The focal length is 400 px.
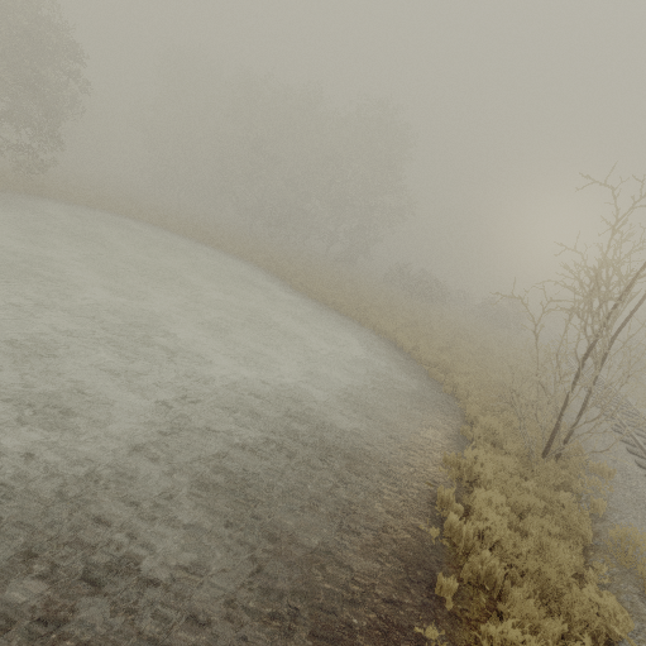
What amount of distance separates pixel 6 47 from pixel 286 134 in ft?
79.7

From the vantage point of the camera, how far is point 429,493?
25.1 ft

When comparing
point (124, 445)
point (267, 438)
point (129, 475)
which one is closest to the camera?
point (129, 475)

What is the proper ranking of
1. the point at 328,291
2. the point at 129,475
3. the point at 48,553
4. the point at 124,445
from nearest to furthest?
1. the point at 48,553
2. the point at 129,475
3. the point at 124,445
4. the point at 328,291

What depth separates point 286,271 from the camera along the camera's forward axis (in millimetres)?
25672

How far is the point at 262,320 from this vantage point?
607 inches

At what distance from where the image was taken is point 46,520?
485 centimetres

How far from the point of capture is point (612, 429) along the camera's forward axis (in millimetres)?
13525

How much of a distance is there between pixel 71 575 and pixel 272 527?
2.30 metres

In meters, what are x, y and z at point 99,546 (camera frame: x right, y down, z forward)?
(-2.43, 2.42, 4.73)

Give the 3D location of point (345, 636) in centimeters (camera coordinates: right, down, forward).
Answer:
(26, 333, 457)

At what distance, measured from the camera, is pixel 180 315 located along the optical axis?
13.0m

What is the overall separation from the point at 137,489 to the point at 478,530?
17.7 feet

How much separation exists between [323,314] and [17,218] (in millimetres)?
14116

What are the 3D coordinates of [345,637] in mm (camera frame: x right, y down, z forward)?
(256, 3331, 4557)

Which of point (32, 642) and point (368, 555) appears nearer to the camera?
point (32, 642)

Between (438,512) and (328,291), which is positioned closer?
(438,512)

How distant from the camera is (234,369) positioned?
10.3 m
